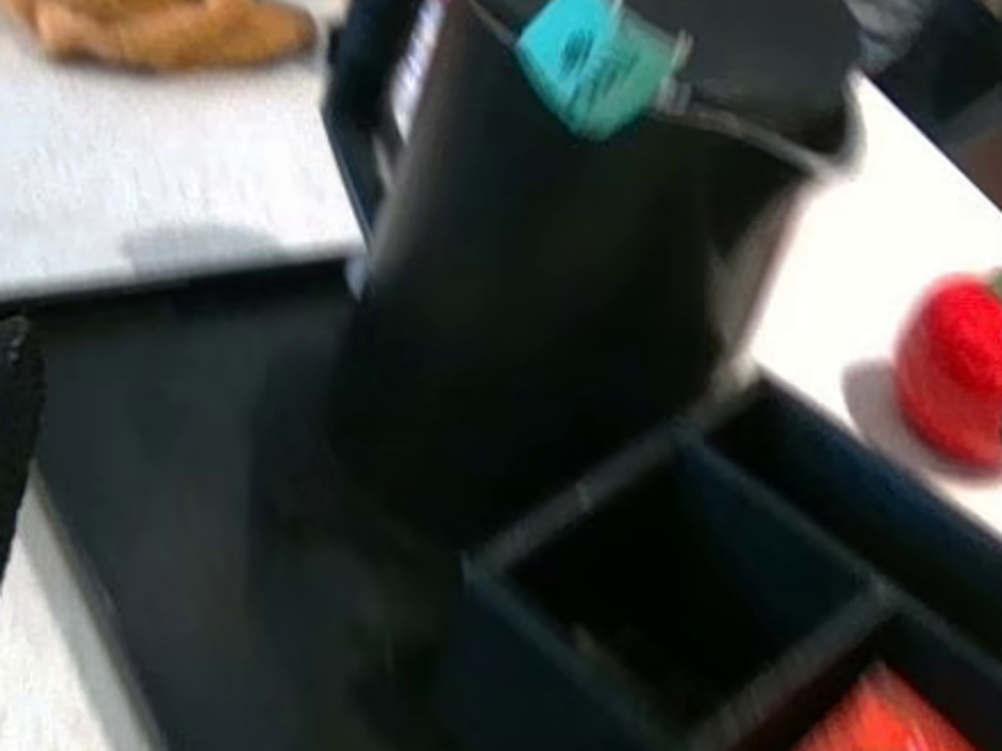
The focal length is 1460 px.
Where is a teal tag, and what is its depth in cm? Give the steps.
Pixel: (595, 48)
Opposite edges: (543, 8), (647, 109)
Apparent size = sqrt((647 - 543)**2 + (109 - 8)**2) = 145 px
Actual size ~ 3.9 cm
Distance from the camera = focal length * actual size / apparent size = 1460 * 3.9 / 145 = 39.3 cm
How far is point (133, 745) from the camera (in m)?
0.415
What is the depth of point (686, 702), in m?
0.447
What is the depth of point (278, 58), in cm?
74.7
